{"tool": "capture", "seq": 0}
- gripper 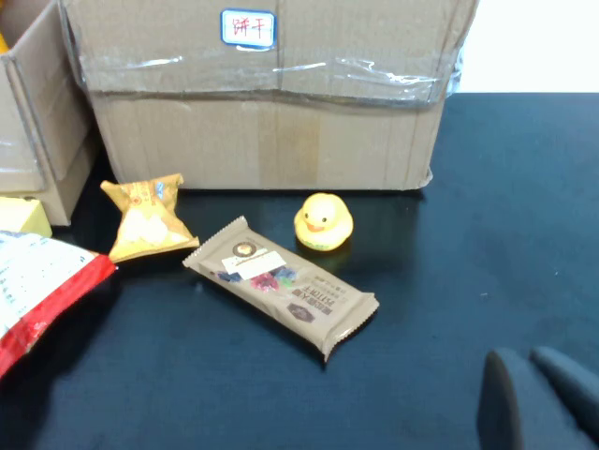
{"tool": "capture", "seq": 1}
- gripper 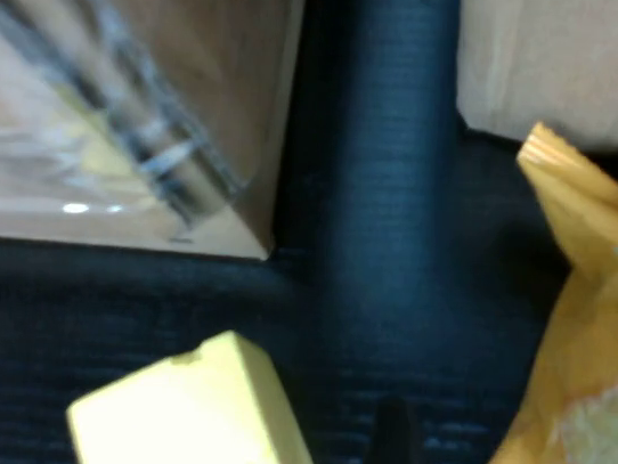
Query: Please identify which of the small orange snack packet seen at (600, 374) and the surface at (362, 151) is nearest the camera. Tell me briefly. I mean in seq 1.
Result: Should be the small orange snack packet seen at (600, 374).
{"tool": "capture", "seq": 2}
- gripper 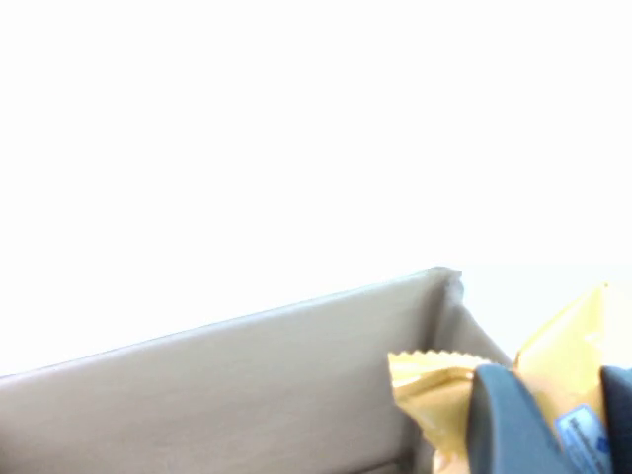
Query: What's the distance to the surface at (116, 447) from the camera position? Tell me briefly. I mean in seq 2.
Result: Maybe 35.0 cm.
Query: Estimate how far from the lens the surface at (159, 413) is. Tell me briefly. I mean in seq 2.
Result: That's 34.9 cm.
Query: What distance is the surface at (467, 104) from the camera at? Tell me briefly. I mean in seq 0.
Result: Approximately 63.1 cm.
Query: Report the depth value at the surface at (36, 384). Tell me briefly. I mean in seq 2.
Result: The depth is 30.5 cm.
